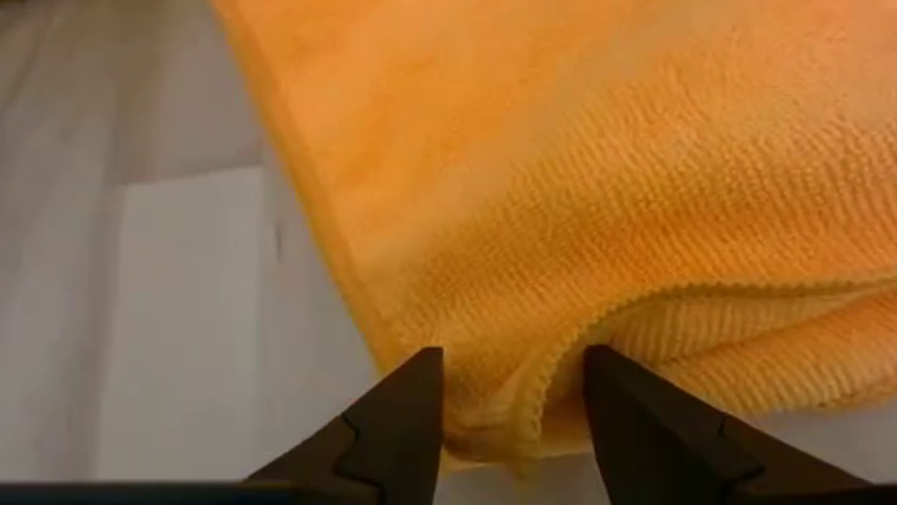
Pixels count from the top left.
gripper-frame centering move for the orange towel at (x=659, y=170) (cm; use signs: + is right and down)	(2.4, -3.8)
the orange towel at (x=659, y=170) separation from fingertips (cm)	4.6
